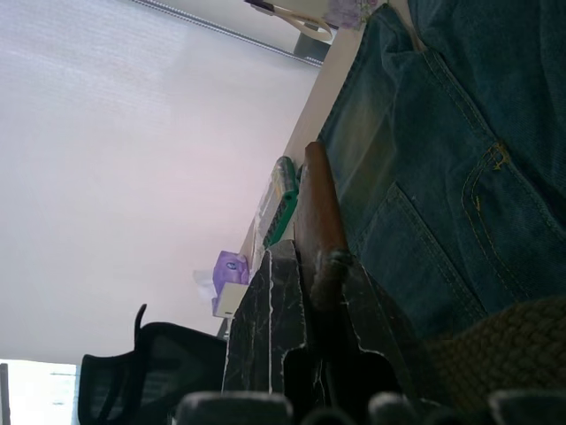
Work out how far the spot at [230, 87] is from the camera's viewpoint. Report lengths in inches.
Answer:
Looking through the camera, the spot at [230, 87] is about 31.7in away.
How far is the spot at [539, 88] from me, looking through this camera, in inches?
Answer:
Along the camera's viewing axis, the spot at [539, 88] is 7.5in out.
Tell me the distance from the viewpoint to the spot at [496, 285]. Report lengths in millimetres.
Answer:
From the lens, the spot at [496, 285] is about 194mm away.
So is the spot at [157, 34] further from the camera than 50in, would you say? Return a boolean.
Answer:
false
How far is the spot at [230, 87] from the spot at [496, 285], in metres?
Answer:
In the real scene, the spot at [230, 87] and the spot at [496, 285] are separated by 0.739m, point to point.
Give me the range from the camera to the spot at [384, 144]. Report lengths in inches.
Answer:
The spot at [384, 144] has a depth from the camera of 13.4in.
